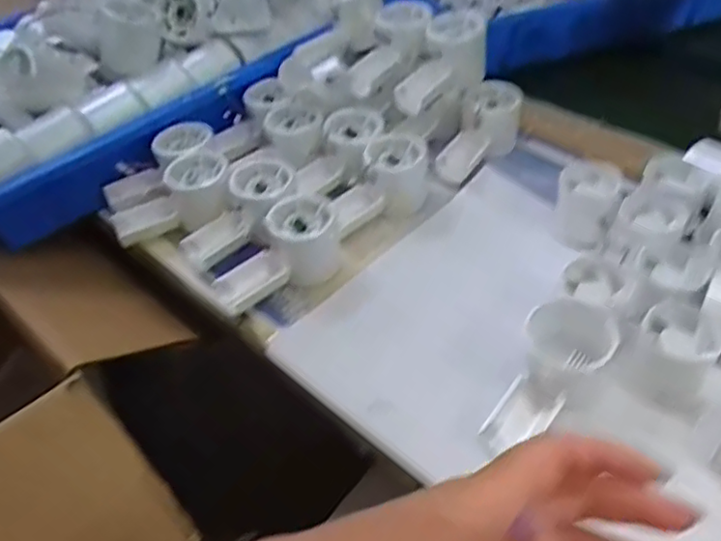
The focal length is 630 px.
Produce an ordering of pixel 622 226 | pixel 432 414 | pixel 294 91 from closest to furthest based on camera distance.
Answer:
pixel 622 226, pixel 432 414, pixel 294 91

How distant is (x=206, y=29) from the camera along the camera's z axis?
68.0 cm

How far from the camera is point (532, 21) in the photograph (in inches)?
29.96

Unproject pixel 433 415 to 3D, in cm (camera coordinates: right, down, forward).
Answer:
(6.6, 13.1, 57.0)

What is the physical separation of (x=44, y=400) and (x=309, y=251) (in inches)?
8.94

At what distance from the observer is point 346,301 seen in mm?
527

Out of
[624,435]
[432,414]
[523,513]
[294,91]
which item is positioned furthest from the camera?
[294,91]

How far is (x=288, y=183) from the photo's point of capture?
0.568 metres

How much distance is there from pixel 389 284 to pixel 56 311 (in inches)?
15.69

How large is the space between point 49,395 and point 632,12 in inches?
31.50

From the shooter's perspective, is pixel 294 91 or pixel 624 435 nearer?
pixel 624 435

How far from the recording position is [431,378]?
564mm

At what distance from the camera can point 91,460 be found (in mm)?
521

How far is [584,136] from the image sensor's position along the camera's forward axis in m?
0.681

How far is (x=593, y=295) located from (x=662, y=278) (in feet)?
0.184

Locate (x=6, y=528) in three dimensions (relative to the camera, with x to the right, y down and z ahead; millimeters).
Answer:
(-283, 207, 505)

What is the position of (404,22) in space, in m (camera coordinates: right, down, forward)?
(0.045, -0.254, 0.647)

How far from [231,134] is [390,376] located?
29.9 cm

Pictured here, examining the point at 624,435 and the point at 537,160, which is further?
the point at 537,160

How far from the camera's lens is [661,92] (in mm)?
903

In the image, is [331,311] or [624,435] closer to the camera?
[624,435]

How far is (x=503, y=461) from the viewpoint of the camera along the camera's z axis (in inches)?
10.22

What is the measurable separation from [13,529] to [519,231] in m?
0.495
